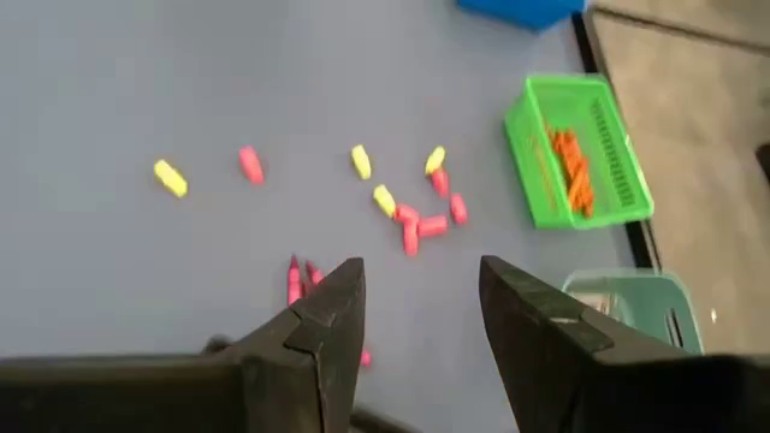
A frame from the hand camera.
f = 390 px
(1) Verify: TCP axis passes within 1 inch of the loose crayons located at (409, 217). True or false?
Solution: False.
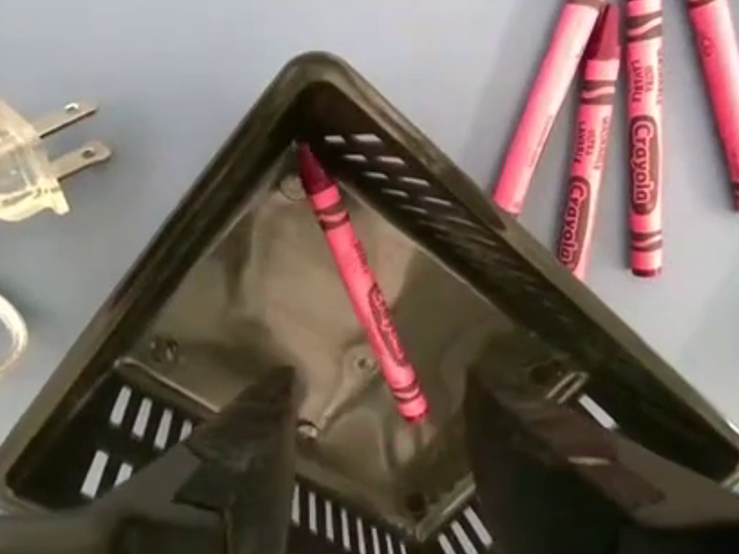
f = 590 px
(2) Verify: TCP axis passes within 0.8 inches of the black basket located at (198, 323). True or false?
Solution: False.
